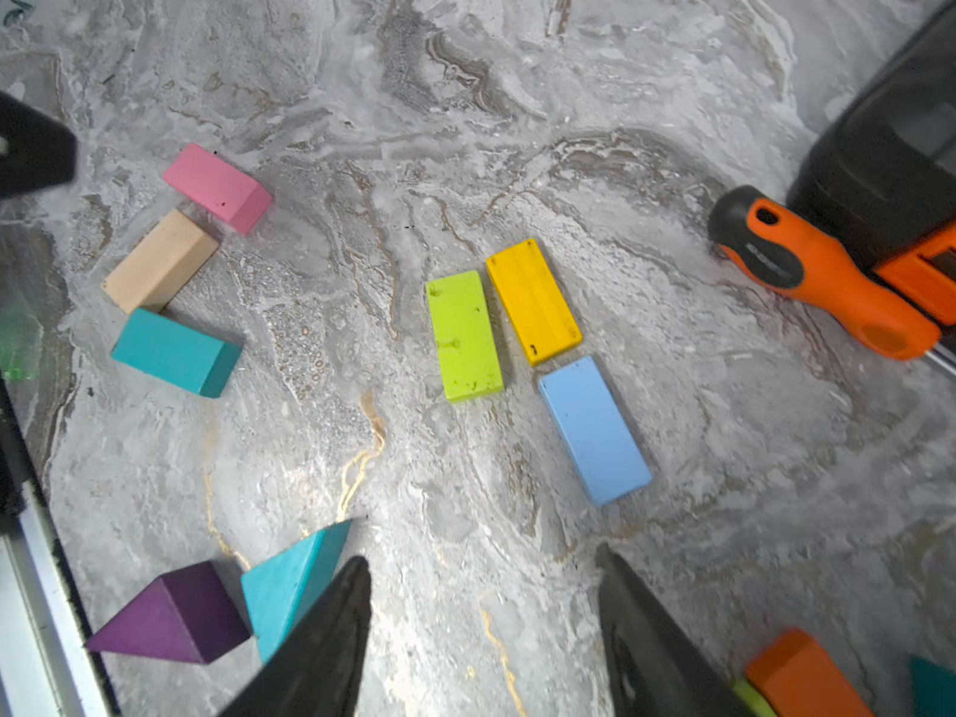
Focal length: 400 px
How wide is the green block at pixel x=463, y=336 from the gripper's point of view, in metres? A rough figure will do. 0.03
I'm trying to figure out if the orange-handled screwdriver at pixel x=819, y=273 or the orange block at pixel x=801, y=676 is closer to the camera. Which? orange block
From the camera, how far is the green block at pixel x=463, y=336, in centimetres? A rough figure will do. 20
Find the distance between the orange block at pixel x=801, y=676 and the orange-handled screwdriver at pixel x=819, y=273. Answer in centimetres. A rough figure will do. 16
